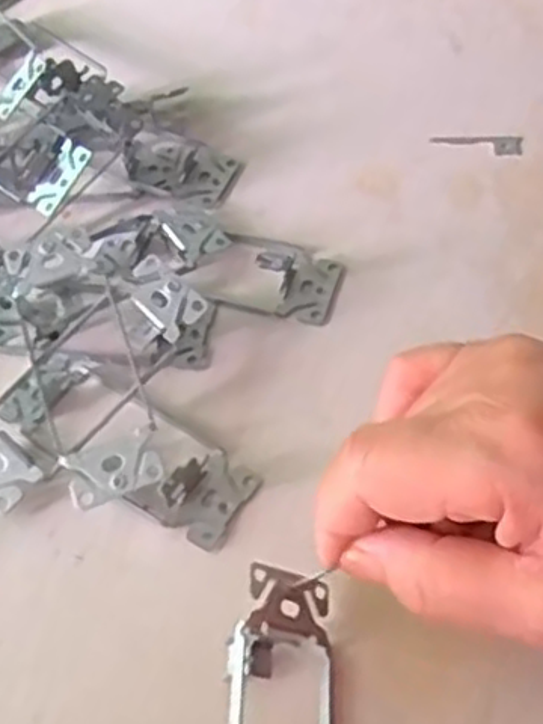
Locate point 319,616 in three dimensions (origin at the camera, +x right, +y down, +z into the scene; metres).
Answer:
(0.016, 0.084, 0.314)

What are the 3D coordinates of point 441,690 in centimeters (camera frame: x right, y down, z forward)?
(5.4, 10.4, 30.2)

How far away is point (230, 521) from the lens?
0.337 m

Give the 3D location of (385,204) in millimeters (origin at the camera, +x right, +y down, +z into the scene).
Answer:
(51, -71, 408)

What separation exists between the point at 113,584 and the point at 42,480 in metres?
0.047

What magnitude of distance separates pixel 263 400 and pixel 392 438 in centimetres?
10.9

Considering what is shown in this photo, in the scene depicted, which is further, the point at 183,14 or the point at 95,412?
the point at 183,14

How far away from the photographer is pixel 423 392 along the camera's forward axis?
304mm

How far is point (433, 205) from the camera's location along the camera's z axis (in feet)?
1.332

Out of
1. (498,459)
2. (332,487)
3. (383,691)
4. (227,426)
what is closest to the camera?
(498,459)

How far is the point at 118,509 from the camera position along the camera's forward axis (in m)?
0.341

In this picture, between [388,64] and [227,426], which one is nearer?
[227,426]

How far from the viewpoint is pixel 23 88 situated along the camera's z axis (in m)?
0.418

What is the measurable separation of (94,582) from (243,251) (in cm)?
14.9

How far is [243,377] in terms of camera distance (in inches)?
14.53

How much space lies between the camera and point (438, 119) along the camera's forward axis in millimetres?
429

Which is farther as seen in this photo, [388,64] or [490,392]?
[388,64]

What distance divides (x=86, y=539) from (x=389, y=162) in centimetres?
21.4

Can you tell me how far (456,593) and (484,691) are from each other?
0.054m

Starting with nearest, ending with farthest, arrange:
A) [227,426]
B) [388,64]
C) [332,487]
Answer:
[332,487] < [227,426] < [388,64]

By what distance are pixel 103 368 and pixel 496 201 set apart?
18.8 centimetres

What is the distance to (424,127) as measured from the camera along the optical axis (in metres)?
0.429

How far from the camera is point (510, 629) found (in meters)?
0.261
